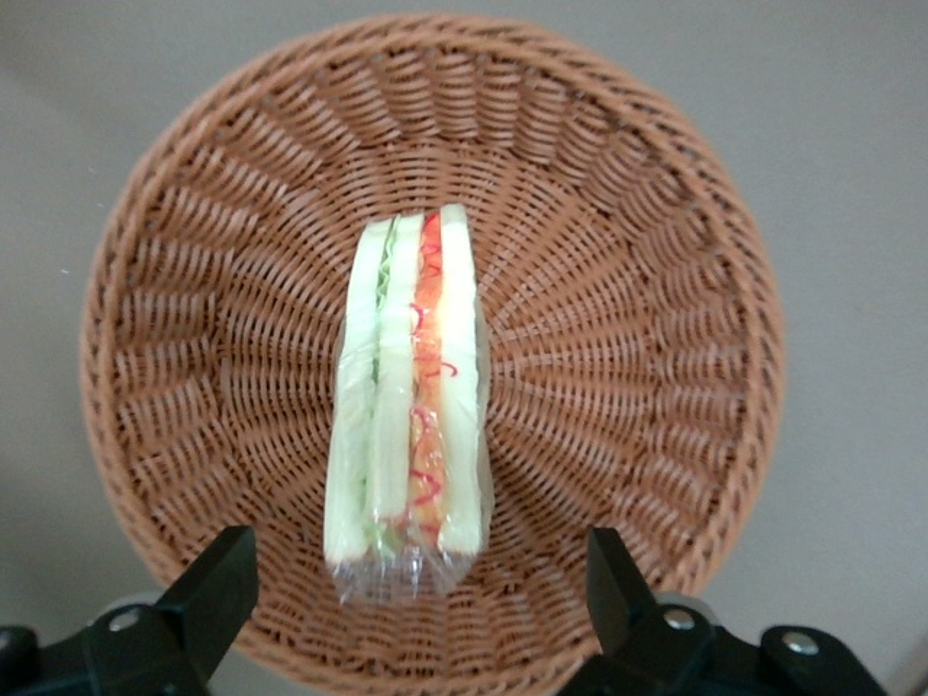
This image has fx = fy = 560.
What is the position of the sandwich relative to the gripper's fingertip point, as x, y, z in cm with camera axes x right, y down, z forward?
(-0.7, -3.6, 1.5)
